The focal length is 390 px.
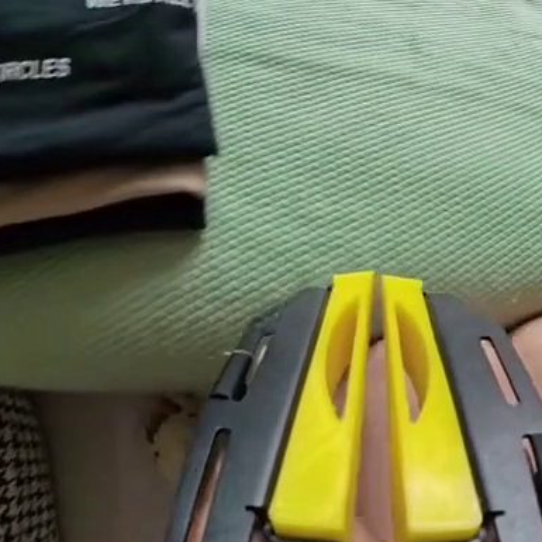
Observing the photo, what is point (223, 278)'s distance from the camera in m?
0.274

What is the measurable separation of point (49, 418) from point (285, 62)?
0.665 m

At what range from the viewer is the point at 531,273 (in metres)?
0.279

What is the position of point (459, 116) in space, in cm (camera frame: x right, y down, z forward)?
(17.0, -15.1, 32.7)

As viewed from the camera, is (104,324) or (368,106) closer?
(104,324)

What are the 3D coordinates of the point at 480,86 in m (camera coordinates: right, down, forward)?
(0.206, -0.199, 0.346)

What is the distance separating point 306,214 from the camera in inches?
11.42

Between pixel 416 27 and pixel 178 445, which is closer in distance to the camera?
pixel 416 27

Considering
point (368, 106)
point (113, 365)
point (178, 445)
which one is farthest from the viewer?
point (178, 445)

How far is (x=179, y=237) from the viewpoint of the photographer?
0.275 metres

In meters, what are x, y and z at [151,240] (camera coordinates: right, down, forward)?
(-0.083, -0.022, 0.272)

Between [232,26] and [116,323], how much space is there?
279 mm

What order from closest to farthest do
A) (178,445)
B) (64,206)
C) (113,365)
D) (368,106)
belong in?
(64,206) → (113,365) → (368,106) → (178,445)

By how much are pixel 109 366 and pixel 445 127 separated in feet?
1.117

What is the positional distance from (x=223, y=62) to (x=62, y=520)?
0.724 m

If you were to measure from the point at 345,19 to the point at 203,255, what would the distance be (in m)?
0.290

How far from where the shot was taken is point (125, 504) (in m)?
0.586

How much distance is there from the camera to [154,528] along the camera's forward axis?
1.880 ft

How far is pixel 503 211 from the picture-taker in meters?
0.290

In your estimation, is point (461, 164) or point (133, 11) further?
point (461, 164)

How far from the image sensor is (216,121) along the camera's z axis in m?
0.308

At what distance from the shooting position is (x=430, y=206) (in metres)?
0.291

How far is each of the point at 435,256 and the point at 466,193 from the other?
0.068 metres
